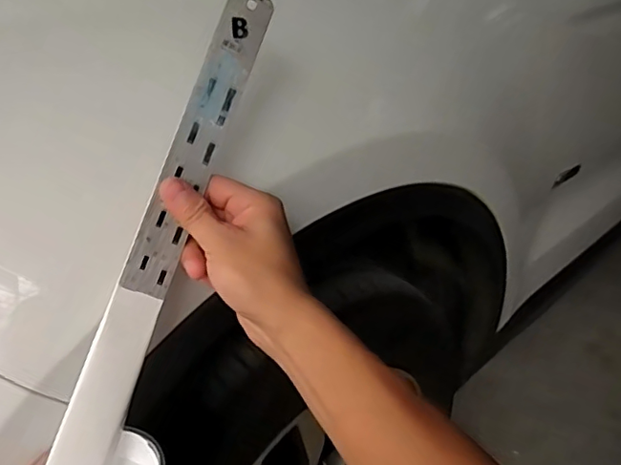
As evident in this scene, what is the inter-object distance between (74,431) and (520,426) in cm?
123.7

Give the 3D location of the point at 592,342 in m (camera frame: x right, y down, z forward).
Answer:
(0.891, 0.348, 1.735)

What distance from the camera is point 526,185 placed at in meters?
0.882

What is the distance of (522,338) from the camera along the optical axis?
150.6 centimetres

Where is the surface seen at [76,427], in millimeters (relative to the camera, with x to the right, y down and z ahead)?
(-146, 122, 338)

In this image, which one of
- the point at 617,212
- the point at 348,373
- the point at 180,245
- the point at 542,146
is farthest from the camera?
the point at 617,212

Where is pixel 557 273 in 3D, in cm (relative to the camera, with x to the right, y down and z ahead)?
(51.9, 8.7, 115.9)

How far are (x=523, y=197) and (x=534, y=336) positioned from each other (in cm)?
78.5

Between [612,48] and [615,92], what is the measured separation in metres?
0.122

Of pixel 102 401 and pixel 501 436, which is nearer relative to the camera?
pixel 102 401

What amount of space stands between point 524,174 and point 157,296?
0.682m

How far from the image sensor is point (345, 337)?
0.324 metres

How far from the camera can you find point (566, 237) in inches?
42.81

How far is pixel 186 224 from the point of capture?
1.144 ft

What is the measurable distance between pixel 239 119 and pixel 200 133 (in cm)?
6.6

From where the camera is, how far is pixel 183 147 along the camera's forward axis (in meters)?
0.359

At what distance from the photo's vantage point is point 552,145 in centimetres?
93.7

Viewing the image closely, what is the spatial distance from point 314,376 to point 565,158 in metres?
0.837

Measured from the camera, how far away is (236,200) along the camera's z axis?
0.360m

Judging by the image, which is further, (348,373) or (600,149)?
(600,149)

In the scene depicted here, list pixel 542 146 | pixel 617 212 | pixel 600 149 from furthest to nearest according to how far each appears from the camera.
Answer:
pixel 617 212 → pixel 600 149 → pixel 542 146

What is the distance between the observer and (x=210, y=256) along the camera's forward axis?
343mm

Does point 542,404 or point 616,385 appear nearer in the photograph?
point 542,404
